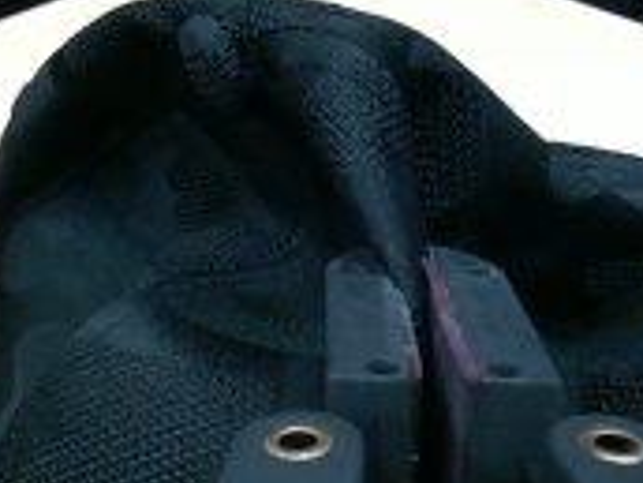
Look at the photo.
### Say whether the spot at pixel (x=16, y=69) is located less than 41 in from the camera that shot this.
Yes

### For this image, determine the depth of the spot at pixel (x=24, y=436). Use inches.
Approx. 4 in

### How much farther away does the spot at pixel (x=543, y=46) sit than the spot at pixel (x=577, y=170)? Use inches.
Approx. 14 in

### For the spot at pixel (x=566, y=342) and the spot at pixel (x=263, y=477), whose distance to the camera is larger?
The spot at pixel (x=566, y=342)

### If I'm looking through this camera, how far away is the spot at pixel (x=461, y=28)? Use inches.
Approx. 21 in

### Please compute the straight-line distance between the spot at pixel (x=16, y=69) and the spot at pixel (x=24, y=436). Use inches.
Approx. 19 in

